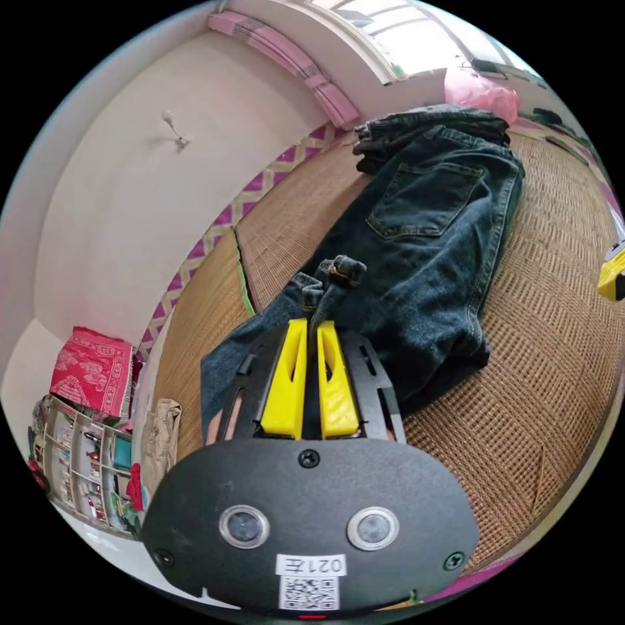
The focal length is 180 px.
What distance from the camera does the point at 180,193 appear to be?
1365mm

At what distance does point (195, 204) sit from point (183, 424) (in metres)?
2.075

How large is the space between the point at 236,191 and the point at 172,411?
6.855 ft

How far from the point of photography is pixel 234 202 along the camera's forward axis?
1.692 meters

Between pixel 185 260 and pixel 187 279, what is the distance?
253mm

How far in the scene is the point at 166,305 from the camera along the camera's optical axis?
6.431 feet

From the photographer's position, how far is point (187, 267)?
1.855m

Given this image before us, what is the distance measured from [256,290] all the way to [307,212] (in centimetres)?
42.8

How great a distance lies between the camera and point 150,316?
1924mm

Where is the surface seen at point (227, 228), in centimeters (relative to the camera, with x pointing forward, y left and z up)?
(182.3, 101.3, 102.2)

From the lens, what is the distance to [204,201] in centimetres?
154.3

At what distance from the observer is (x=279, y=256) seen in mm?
681

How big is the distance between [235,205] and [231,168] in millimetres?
426

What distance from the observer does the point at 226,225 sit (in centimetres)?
179.9

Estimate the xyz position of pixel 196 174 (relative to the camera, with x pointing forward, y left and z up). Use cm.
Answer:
(132.9, 125.3, 150.1)

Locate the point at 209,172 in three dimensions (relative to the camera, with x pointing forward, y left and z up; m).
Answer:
(1.377, 1.120, 1.534)

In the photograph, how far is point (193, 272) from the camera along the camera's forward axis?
191.3 centimetres

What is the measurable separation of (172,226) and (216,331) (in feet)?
5.929
